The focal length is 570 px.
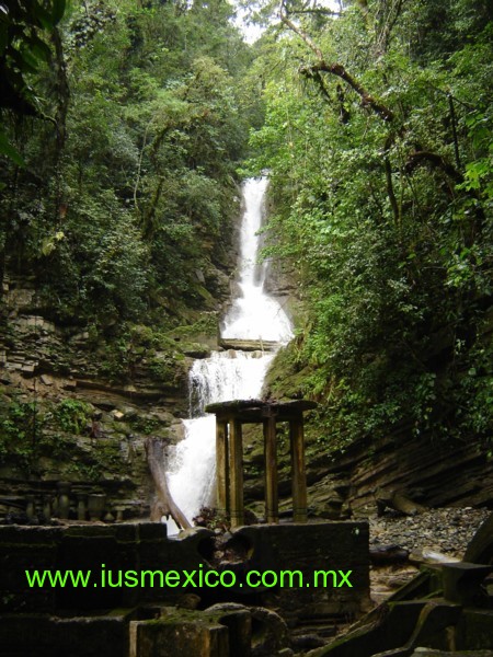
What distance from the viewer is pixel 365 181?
11.7 m

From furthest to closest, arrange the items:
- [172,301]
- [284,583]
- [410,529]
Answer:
1. [172,301]
2. [410,529]
3. [284,583]

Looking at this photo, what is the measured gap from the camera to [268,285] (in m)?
25.1

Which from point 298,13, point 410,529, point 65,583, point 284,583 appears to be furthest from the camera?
point 298,13

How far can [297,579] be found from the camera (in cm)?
565

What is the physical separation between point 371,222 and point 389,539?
6.11 m

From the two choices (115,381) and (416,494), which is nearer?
(416,494)

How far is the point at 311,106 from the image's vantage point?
16797mm

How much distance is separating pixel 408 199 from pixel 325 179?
211 centimetres

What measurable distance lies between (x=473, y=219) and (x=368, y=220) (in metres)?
2.35

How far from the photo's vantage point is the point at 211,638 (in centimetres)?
292

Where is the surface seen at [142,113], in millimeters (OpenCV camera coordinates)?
(-3867, -8042, 21172)

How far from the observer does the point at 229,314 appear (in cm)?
2327

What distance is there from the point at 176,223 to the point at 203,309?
3442 millimetres

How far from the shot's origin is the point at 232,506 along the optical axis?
8367 mm

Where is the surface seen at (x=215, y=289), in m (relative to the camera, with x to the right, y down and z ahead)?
(-1.32, -1.64, 23.89)

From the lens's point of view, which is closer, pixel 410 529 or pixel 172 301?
pixel 410 529

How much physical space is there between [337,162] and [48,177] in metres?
8.48

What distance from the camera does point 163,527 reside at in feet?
16.1

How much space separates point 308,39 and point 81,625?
12.9m

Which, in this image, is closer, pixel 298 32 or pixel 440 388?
pixel 440 388

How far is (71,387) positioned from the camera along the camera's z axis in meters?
15.6

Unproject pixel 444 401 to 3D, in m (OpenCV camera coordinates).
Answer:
(3.69, 1.36, 10.57)
